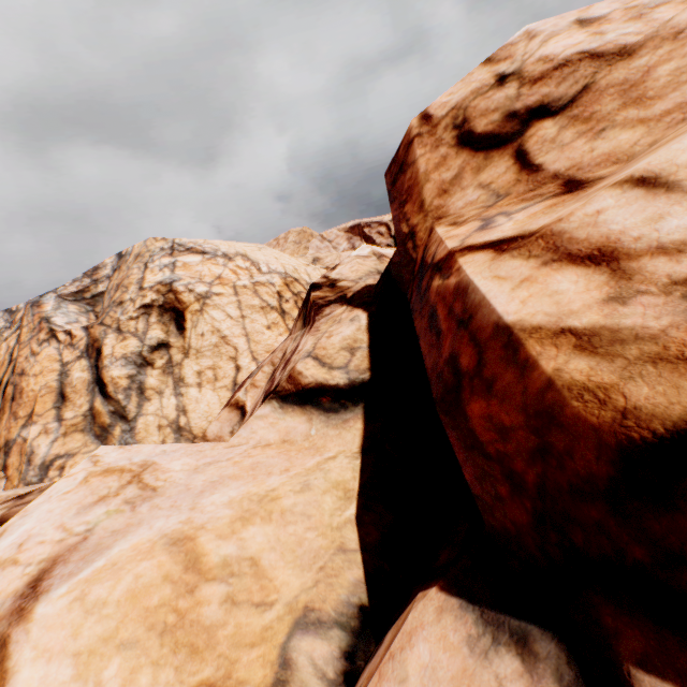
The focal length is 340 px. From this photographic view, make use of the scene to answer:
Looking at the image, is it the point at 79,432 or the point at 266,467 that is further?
the point at 79,432

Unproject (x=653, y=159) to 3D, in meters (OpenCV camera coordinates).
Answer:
(1.96, -1.17, 2.17)

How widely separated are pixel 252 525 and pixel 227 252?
16.3 metres

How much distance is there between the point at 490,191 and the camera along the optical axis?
13.4 ft

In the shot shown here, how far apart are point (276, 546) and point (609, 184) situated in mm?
4272

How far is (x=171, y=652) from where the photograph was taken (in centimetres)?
286

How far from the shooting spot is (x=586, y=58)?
381 centimetres

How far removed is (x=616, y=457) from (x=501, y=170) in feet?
12.0

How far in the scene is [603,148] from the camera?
10.5 ft

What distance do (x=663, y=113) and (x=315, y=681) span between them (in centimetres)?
563

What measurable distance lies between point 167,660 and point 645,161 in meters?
5.15

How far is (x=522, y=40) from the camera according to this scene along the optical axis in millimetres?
4574

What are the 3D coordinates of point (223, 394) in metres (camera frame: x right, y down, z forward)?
(-5.13, 2.18, 14.72)

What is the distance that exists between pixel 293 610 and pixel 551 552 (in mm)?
2365

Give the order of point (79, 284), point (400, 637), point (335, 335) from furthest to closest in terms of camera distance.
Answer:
point (79, 284)
point (335, 335)
point (400, 637)

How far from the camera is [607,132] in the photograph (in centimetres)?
325

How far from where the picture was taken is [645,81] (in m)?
3.21

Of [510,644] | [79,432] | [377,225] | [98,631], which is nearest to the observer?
[510,644]

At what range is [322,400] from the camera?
5387 millimetres

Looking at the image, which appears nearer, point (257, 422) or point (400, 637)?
point (400, 637)

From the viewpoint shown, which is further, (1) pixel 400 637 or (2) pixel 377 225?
(2) pixel 377 225

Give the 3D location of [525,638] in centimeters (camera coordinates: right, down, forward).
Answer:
(99, 161, 187)

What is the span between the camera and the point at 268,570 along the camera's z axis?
340 centimetres
